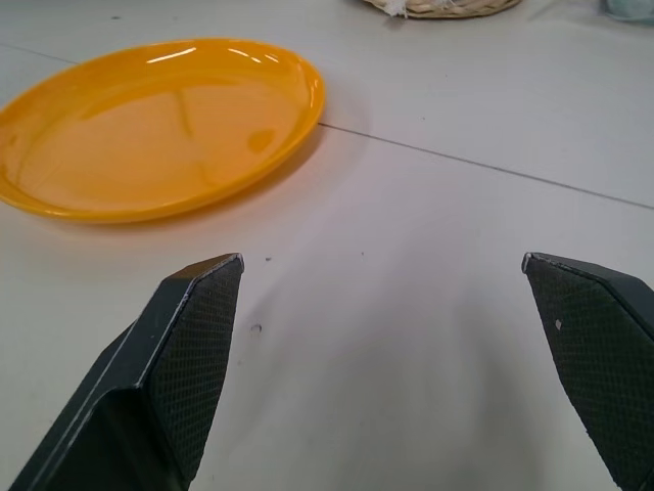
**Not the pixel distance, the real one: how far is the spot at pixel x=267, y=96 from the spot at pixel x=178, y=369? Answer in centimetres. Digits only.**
24.2

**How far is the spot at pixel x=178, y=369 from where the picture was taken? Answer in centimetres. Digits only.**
6.6

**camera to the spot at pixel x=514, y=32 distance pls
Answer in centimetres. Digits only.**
36.4

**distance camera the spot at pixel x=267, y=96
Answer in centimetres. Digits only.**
27.4

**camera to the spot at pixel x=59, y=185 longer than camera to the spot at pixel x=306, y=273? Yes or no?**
yes

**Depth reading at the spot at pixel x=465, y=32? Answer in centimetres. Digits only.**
36.7

